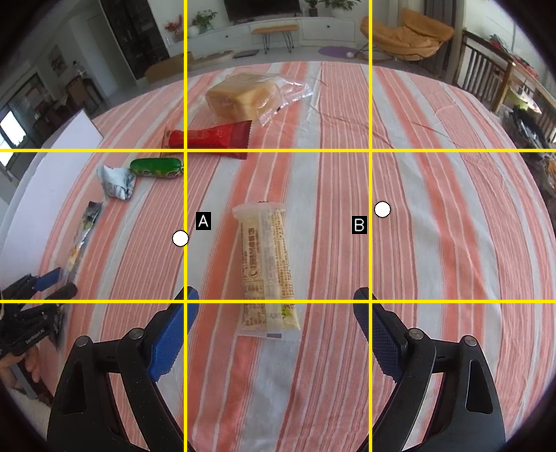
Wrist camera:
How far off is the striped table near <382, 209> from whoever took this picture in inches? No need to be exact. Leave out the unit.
6
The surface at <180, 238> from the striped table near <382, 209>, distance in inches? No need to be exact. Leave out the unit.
7
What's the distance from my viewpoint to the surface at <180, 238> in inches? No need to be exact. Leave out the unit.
7
